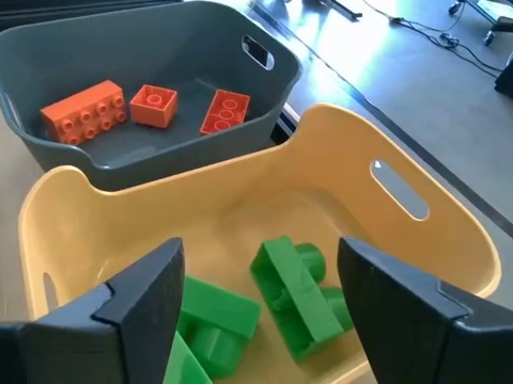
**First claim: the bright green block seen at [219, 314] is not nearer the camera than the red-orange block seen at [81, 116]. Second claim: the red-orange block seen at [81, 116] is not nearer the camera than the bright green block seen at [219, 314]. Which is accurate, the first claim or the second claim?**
The second claim.

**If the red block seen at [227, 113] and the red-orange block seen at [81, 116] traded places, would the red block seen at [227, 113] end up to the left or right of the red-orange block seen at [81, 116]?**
Left.

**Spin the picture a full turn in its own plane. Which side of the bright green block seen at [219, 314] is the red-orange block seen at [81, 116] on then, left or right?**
Left.

